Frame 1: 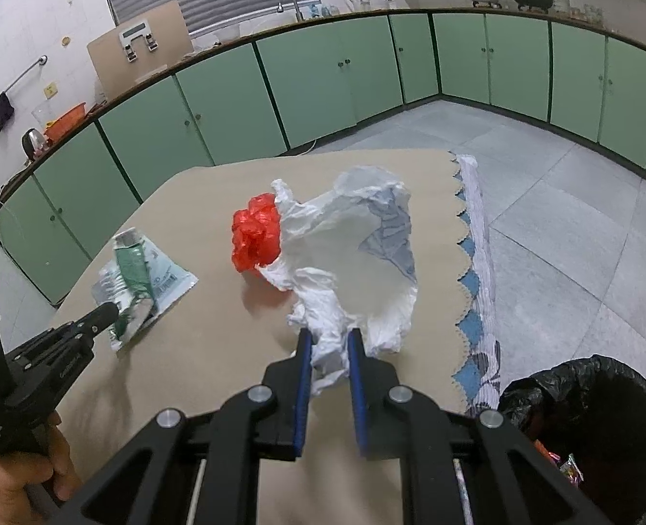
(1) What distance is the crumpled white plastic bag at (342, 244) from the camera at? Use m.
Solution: 0.12 m
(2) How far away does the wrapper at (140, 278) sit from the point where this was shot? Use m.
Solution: 0.26 m
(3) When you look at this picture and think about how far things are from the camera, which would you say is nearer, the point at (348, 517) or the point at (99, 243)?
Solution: The point at (348, 517)
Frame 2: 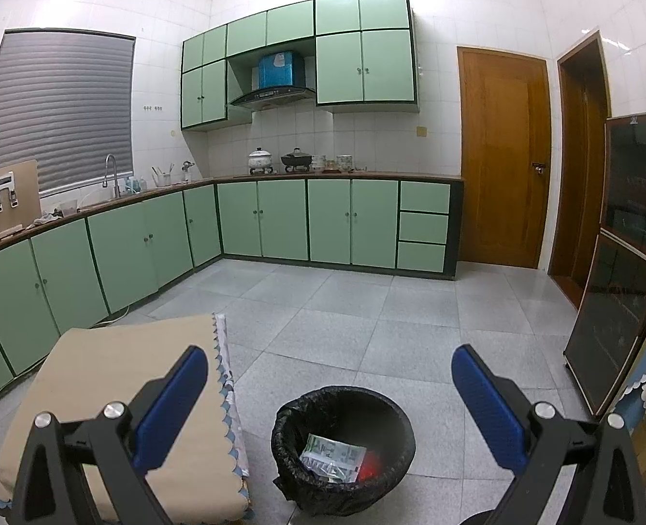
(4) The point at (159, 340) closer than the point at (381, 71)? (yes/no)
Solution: Yes
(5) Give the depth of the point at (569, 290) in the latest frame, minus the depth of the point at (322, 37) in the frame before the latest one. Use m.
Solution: 0.48 m
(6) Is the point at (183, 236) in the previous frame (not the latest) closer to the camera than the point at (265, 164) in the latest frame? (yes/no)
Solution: Yes
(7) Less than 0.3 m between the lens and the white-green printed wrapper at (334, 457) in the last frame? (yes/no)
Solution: No
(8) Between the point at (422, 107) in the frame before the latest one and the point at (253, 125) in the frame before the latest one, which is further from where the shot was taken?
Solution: The point at (422, 107) in the frame before the latest one
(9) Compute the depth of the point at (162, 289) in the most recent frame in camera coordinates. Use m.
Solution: 2.18 m
